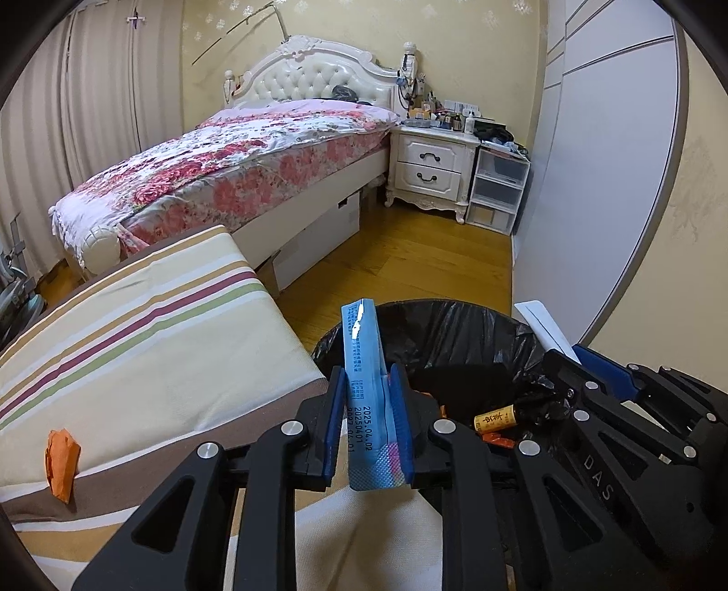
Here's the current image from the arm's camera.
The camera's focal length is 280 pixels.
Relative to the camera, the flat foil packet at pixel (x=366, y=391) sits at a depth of eleven centimetres.
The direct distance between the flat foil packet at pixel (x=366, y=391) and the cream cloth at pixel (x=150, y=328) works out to nineteen centimetres.
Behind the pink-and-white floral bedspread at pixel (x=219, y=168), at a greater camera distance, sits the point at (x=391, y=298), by fifty-four centimetres.
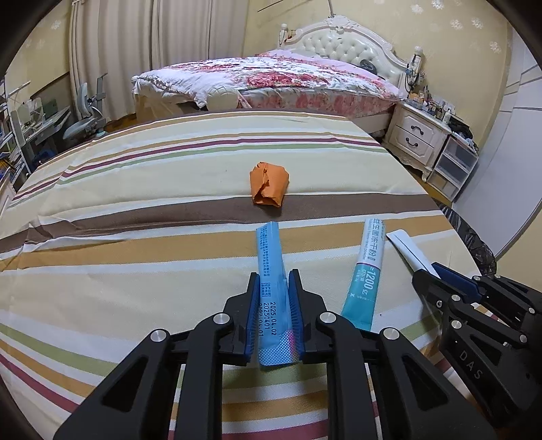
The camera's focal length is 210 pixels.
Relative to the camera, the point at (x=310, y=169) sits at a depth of twenty-two centimetres.
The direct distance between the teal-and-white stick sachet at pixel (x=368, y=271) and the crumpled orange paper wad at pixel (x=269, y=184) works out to ten centimetres.
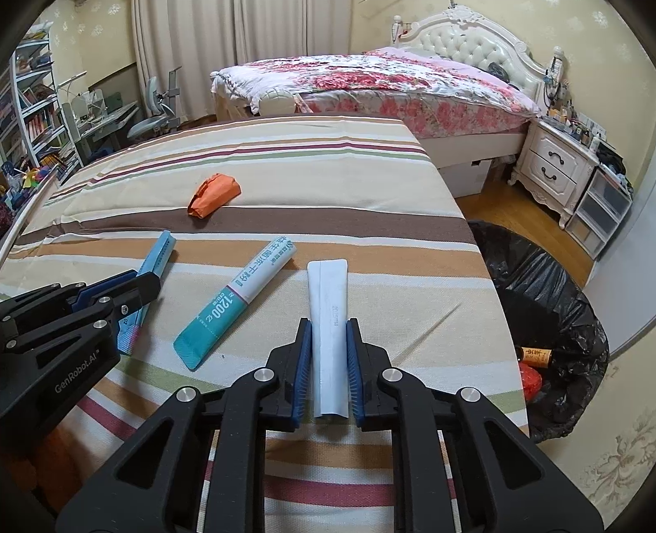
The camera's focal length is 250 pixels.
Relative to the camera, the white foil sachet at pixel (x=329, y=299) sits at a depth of thirteen centimetres.
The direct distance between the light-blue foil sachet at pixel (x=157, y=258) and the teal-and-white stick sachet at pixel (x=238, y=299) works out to seven centimetres.
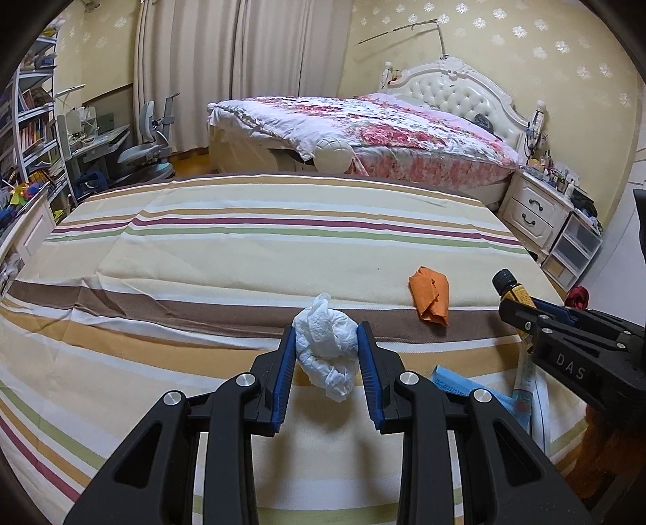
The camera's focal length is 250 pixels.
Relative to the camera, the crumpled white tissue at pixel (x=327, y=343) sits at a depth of eleven centimetres.
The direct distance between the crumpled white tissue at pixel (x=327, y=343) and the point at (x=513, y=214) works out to one hundred ninety-four centimetres.
